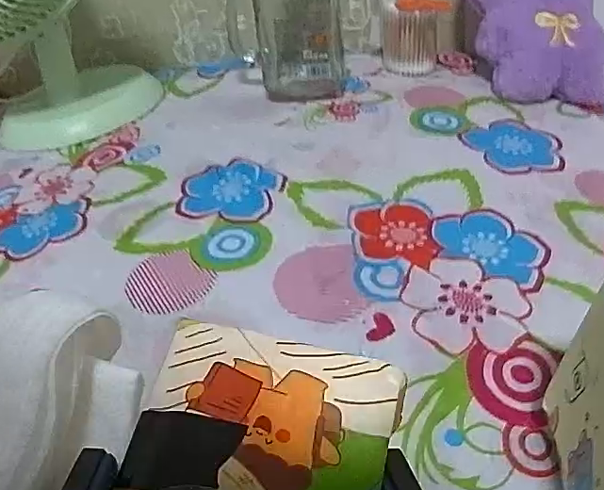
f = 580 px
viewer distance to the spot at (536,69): 480 millimeters.
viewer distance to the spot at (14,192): 432 millimeters.
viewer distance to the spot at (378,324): 283 millimeters.
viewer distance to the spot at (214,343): 122 millimeters.
